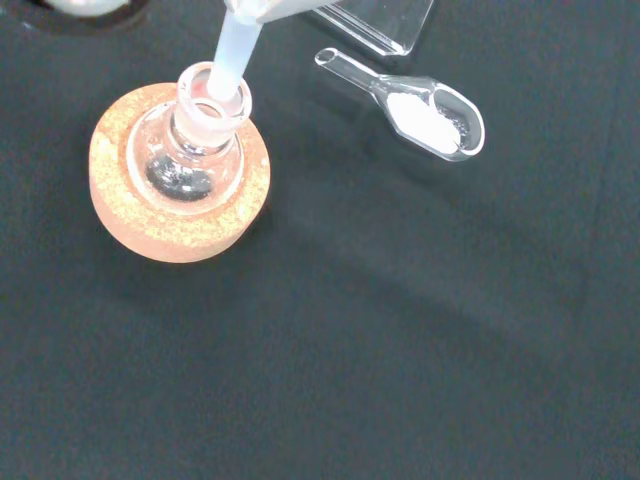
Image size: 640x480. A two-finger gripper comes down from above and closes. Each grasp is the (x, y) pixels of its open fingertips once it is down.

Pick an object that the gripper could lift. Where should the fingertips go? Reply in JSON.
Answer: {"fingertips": [[170, 73], [263, 113]]}

